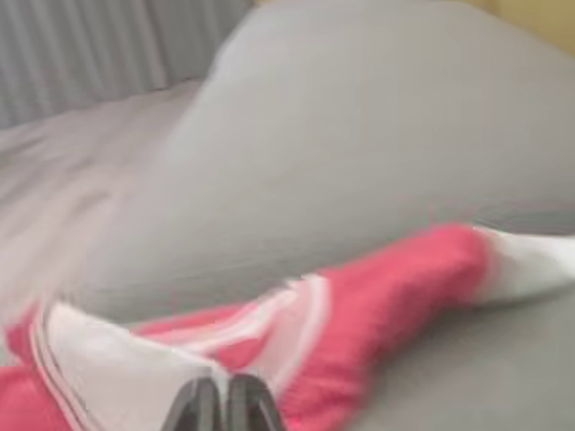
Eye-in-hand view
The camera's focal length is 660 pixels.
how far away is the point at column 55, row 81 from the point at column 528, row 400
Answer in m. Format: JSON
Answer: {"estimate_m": 3.692}
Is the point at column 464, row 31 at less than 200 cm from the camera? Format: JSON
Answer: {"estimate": true}
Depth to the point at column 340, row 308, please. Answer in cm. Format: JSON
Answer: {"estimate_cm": 28.6}
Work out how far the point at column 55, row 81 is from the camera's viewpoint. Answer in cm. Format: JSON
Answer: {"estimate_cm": 360.8}
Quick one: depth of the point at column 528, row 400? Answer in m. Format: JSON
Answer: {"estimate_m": 0.248}
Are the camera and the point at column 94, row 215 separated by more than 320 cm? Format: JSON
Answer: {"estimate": false}
